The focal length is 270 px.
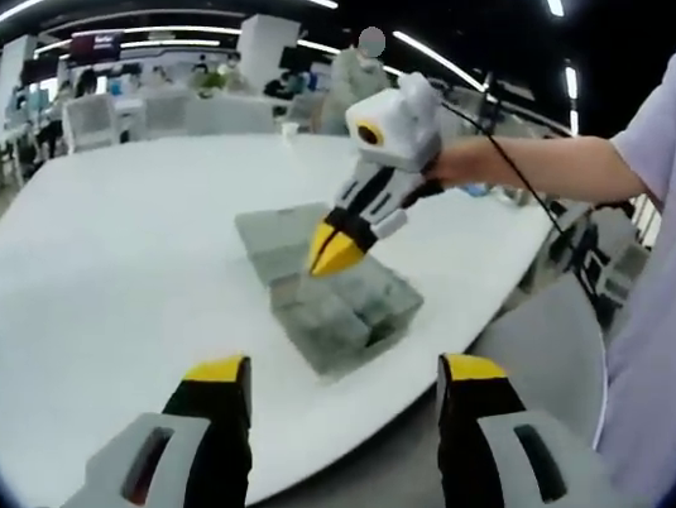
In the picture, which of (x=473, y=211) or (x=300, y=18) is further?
(x=300, y=18)

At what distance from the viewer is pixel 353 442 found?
212 millimetres

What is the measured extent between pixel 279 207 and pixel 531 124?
234.04 inches

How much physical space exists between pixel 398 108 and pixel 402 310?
0.223 m

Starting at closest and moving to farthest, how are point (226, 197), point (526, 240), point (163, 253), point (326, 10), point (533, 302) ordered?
point (533, 302) → point (163, 253) → point (226, 197) → point (526, 240) → point (326, 10)

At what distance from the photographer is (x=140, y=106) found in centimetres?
152.1

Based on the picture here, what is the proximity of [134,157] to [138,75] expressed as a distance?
5.661 metres

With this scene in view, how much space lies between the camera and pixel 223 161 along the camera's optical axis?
765 mm

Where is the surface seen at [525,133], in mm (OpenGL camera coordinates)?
(3902, 2457, -4169)

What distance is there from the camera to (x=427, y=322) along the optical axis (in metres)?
0.371

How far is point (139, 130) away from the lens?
5.513 ft

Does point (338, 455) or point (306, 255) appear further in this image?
point (306, 255)

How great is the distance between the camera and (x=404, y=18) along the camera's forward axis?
3387mm

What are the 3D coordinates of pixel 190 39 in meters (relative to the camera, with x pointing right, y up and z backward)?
(-3.194, 4.535, -3.696)

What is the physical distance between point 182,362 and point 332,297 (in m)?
0.189

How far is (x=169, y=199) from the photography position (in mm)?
507

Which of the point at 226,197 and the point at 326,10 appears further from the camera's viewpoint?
the point at 326,10

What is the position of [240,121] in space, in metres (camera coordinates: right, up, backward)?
(-0.462, 0.620, -1.103)

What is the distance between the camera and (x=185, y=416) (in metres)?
0.060

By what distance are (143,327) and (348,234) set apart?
0.873ft

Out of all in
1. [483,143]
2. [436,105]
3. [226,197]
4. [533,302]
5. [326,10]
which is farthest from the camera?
[326,10]

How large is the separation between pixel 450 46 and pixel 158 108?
5018 millimetres

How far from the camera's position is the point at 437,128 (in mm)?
209
